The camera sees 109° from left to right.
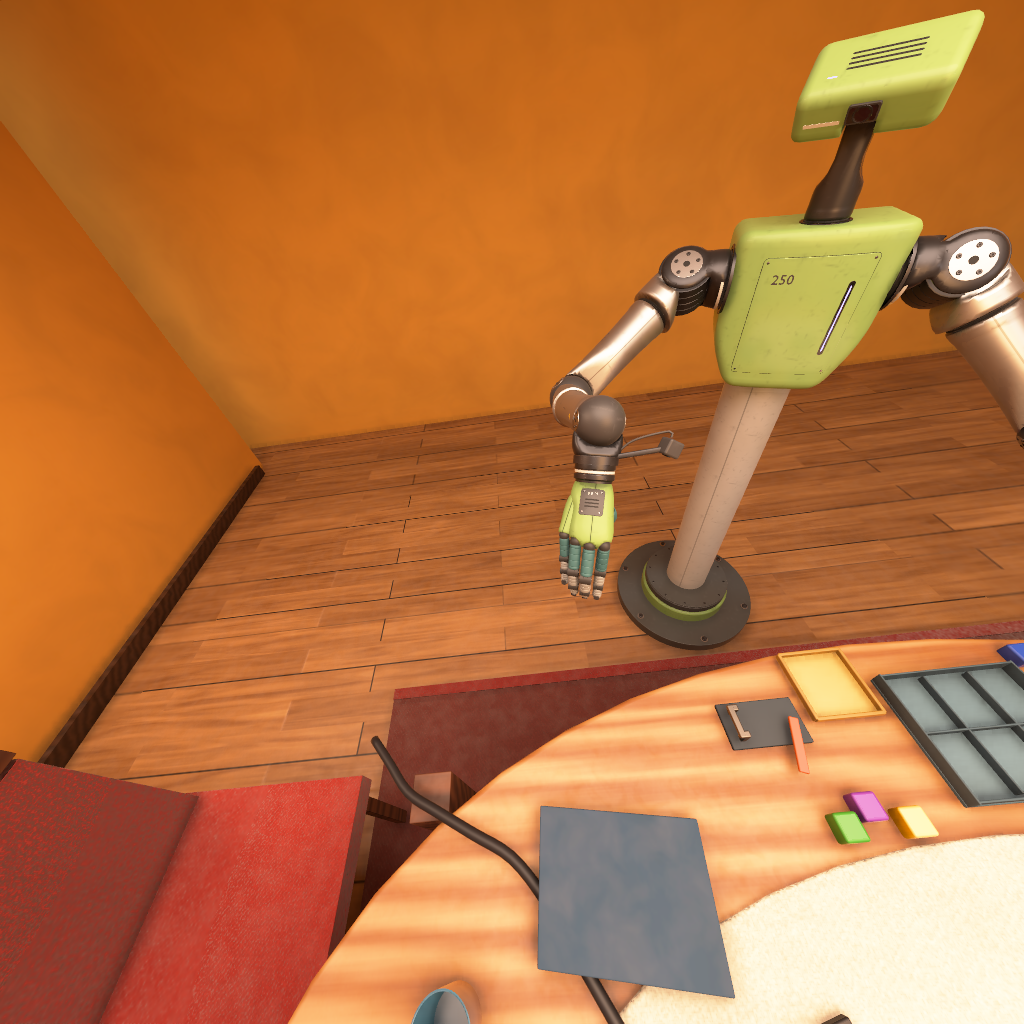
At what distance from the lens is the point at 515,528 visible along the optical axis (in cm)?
202.7

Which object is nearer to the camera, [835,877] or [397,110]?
[835,877]

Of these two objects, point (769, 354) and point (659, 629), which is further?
point (659, 629)

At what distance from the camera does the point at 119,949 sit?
27.82 inches

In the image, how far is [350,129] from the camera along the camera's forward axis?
5.900 feet

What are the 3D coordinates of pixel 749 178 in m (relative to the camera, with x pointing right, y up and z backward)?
(1.329, 1.866, -2.019)

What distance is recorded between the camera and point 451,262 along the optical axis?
220.8 centimetres

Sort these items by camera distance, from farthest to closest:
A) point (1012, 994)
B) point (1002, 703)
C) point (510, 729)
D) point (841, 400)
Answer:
point (841, 400)
point (510, 729)
point (1002, 703)
point (1012, 994)

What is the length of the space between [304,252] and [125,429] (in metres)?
1.371

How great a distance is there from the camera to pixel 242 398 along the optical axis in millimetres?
2724

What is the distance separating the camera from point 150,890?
0.771m

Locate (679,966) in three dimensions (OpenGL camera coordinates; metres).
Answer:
(0.203, -0.551, -0.438)

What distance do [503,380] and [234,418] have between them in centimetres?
213.2

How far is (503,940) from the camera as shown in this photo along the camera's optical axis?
1.600 feet

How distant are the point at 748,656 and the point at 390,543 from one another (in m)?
1.775

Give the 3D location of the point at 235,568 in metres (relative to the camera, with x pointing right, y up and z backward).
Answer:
(-1.585, -0.324, -2.068)

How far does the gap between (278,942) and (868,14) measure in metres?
3.867

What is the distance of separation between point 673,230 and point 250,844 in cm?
319.8

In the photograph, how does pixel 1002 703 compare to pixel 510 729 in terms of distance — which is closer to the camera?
pixel 1002 703

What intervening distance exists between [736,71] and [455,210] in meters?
1.496

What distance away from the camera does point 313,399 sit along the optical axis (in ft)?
9.066

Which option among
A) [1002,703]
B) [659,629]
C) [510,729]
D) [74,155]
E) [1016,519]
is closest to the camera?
[1002,703]

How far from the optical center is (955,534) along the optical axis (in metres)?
1.670
